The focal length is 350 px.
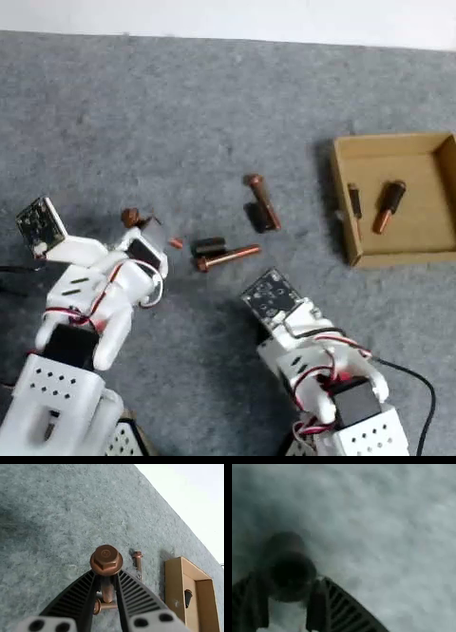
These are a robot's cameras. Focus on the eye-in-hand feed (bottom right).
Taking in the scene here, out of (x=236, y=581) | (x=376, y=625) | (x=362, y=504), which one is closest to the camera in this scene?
(x=376, y=625)

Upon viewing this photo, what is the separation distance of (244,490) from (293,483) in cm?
2.0

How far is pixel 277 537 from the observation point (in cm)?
13.7

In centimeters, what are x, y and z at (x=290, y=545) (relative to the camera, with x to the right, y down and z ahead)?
(-1.8, -0.1, 12.2)

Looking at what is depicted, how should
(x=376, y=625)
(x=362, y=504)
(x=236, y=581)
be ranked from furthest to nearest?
(x=362, y=504) → (x=236, y=581) → (x=376, y=625)

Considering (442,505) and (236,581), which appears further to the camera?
(442,505)

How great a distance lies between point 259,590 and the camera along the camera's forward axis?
0.113 metres

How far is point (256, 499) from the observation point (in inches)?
5.48

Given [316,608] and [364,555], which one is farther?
[364,555]

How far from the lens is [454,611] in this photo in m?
0.163

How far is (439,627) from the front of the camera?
6.29 inches

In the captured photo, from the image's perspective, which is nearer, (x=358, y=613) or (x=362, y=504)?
(x=358, y=613)

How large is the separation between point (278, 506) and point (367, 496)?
4.0cm

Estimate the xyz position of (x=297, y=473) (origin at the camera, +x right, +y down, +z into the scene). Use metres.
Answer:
(-0.019, -0.031, 0.146)

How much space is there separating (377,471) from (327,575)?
52 mm

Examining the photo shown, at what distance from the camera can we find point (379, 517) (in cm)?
15.7

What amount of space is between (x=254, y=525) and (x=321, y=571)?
0.033 metres

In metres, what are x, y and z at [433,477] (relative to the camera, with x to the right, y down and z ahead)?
(0.041, -0.033, 0.168)

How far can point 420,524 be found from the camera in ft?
0.533

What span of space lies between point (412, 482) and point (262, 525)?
0.235 ft

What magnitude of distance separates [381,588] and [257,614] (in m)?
0.059

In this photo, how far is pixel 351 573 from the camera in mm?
150

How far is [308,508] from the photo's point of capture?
0.146m
